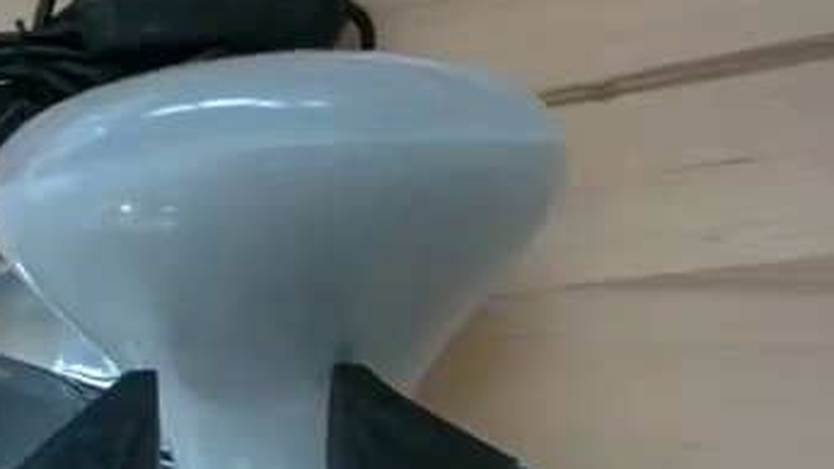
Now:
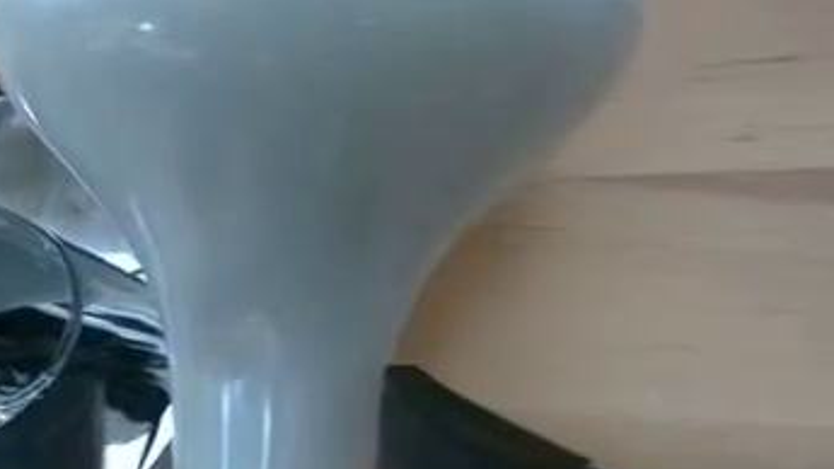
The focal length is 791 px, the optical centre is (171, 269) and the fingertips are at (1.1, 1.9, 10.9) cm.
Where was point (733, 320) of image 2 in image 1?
[726, 413]
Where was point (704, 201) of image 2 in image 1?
[683, 300]
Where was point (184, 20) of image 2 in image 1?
[162, 200]
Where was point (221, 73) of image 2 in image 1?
[197, 241]
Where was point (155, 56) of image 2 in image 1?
[139, 231]
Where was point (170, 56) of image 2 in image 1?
[152, 230]
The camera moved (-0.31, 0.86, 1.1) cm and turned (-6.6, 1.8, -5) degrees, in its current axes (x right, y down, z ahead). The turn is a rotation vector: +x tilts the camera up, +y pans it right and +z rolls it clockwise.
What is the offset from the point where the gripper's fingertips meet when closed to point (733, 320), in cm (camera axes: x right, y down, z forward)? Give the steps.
Match in image 1: (726, 413)
Lens distortion: small
With the camera's turn undone = (726, 413) rotated by (6.6, -1.8, 5) degrees = (671, 363)
Disparity in x = 671 - 733 = -62 px
Pixels from centre = 671 - 171 = 500 px
Depth = (focal length * move right - pixels from centre * move ahead) / disparity = (791 * (-0.31) - 500 * 1.1) / (-62) = (-245.21 - 550) / (-62) = -795.21 / (-62) = 12.8 cm
Right of the camera = (x - centre x) * depth / focal length = (733 - 171) * 12.8 / 791 = 9.1 cm
Down from the camera = (y - centre y) * depth / focal length = (320 - 269) * 12.8 / 791 = 0.8 cm
From the fingertips = (right, down, depth) - fingertips = (9.1, 0.8, 12.8) - (1.1, 1.9, 10.9) = (8.0, -1.1, 1.9) cm
Would closing now pinch that exact spot? no
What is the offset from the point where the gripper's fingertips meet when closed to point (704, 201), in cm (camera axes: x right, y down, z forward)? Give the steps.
Match in image 1: (683, 300)
Lens distortion: small
With the camera's turn undone = (683, 300) rotated by (6.6, -1.8, 5) degrees = (647, 252)
Disparity in x = 647 - 704 = -57 px
Pixels from centre = 647 - 171 = 476 px
Depth = (focal length * move right - pixels from centre * move ahead) / disparity = (791 * (-0.31) - 476 * 1.1) / (-57) = (-245.21 - 523.6) / (-57) = -768.81 / (-57) = 13.5 cm
Right of the camera = (x - centre x) * depth / focal length = (704 - 171) * 13.5 / 791 = 9.1 cm
Down from the camera = (y - centre y) * depth / focal length = (201 - 269) * 13.5 / 791 = -1.2 cm
From the fingertips = (right, down, depth) - fingertips = (9.1, -1.2, 13.5) - (1.1, 1.9, 10.9) = (8.0, -3.1, 2.6) cm
Would closing now pinch that exact spot? no
